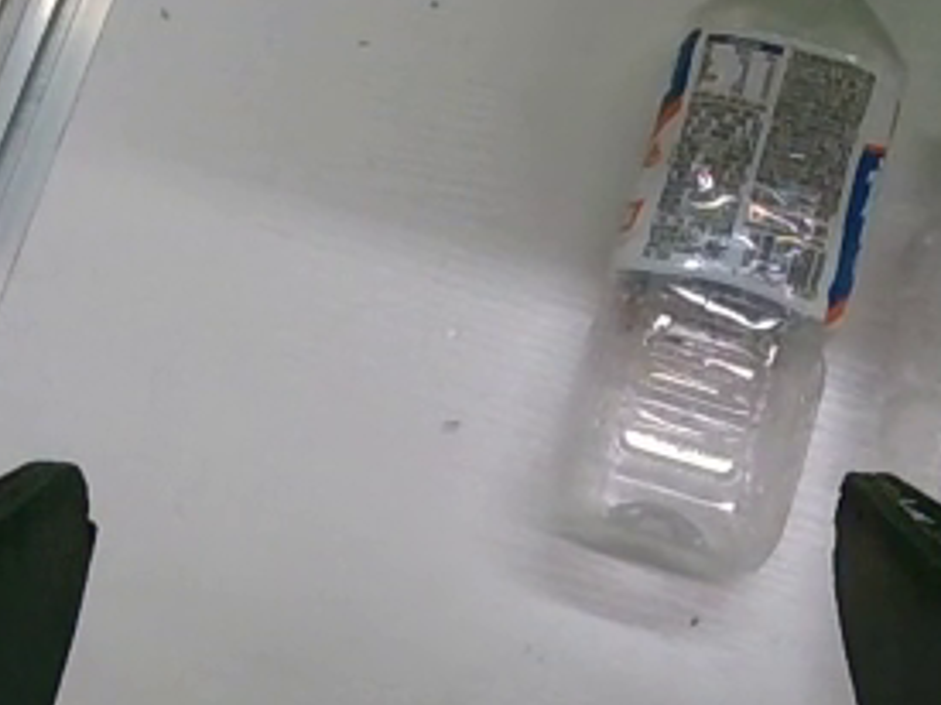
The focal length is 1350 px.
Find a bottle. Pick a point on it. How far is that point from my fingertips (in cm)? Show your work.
Where the fingertips would meet: at (452, 500), depth ≈ 14.9 cm
Bottle: at (788, 77), depth ≈ 35.7 cm
Ahead = object depth − fingertip depth = 35.7 − 14.9 = 20.8 cm
Right of the fingertips ≈ 8.2 cm
Down from the fingertips ≈ -8.9 cm
Distance = √(ahead² + right² + down²) = √(20.8² + 8.2² + (-8.9)²) = 24.1 cm
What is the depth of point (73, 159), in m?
0.44
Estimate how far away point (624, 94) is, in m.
0.43
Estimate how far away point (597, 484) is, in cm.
35.0
